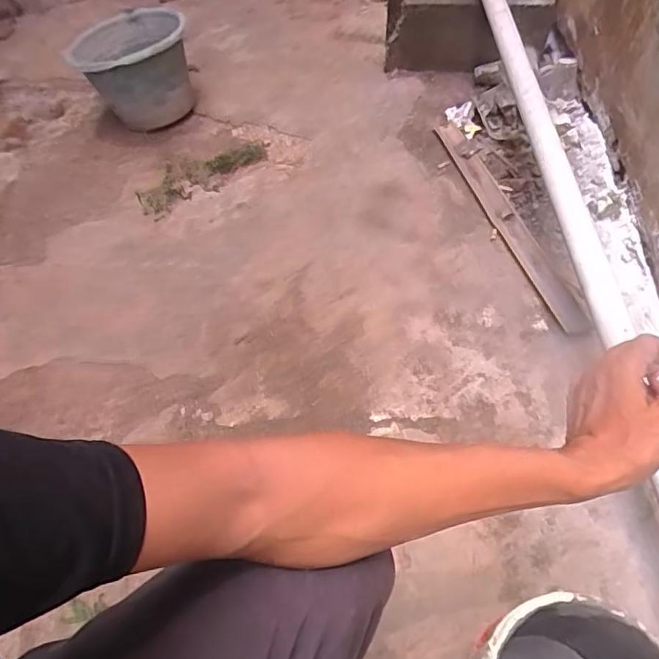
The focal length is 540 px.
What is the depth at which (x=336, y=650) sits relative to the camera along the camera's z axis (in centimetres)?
36.2

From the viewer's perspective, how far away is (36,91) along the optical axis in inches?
52.90

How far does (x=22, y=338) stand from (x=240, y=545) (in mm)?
786

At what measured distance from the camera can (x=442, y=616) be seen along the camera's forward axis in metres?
0.658

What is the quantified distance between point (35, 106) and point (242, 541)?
1370mm

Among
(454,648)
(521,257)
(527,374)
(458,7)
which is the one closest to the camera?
(454,648)

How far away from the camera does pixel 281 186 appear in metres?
1.128

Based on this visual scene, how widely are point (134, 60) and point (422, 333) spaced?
2.630ft

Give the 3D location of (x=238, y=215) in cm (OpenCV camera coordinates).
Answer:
(-18.5, -23.1, 109.5)

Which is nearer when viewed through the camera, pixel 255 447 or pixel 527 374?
pixel 255 447

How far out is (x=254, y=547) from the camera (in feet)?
1.118

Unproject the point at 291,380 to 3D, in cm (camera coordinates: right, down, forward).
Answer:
(-6.1, 8.2, 87.7)

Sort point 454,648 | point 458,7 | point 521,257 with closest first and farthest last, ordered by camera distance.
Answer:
point 454,648
point 521,257
point 458,7

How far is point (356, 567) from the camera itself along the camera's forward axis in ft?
1.189

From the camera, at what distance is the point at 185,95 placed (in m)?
1.243

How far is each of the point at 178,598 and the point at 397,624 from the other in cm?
36.1

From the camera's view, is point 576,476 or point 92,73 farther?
point 92,73

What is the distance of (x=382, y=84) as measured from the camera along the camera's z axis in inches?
51.66

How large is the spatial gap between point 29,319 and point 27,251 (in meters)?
0.159

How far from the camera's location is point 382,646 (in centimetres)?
63.4

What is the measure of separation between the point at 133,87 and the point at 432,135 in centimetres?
65.2

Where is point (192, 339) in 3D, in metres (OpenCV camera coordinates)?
(-0.231, 0.016, 0.917)

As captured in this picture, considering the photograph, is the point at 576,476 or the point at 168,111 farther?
the point at 168,111
